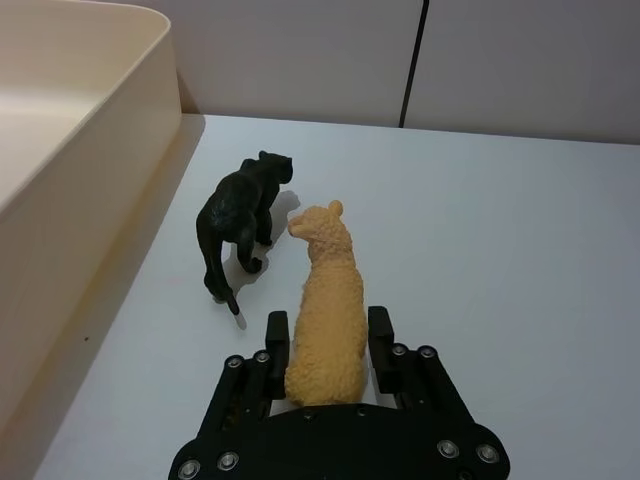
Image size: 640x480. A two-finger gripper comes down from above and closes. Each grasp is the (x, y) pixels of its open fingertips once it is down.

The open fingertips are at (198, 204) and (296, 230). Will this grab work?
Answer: Yes

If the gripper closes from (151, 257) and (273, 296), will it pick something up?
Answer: No

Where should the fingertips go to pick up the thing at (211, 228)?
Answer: [[195, 210], [295, 236]]

